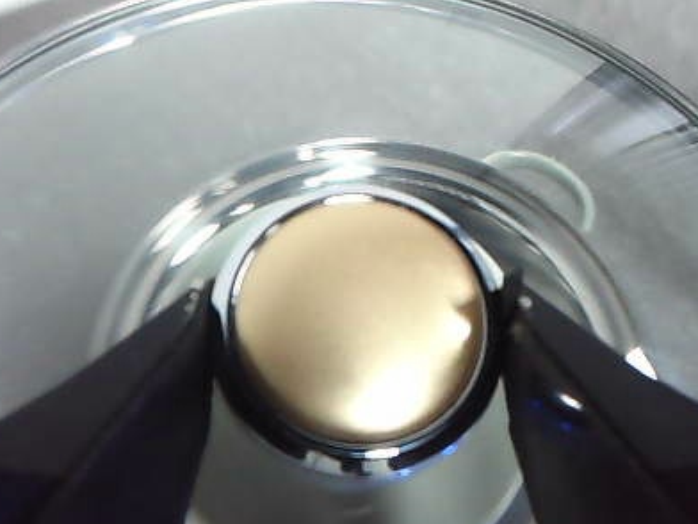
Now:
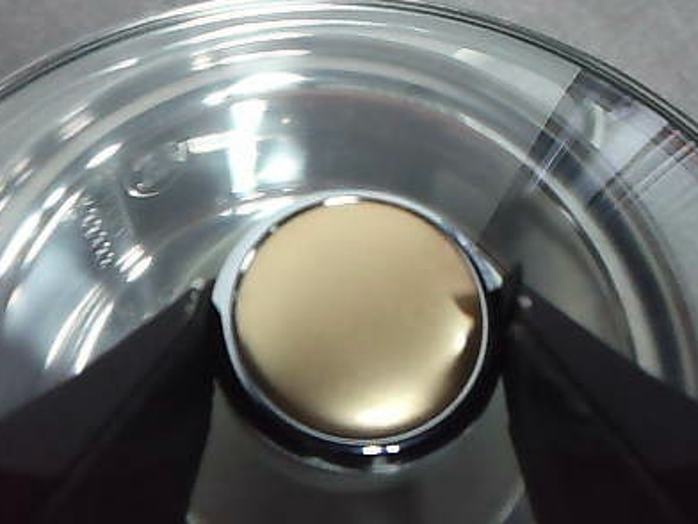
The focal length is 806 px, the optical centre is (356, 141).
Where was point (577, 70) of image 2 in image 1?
moved
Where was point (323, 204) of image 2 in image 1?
moved
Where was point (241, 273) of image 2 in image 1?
moved
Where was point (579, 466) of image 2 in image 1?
on the gripper
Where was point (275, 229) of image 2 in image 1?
moved
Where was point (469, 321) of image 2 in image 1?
moved
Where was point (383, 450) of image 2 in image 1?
moved
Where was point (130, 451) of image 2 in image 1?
on the gripper
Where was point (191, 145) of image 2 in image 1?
hidden
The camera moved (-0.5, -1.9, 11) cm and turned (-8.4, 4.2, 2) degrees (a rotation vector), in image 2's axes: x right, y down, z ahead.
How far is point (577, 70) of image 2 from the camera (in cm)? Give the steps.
Same point in image 1: it moved, so can't triangulate
Depth by eye ≈ 21.4 cm
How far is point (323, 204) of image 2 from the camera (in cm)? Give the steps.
Same point in image 1: it moved, so can't triangulate
Depth by eye ≈ 12.4 cm
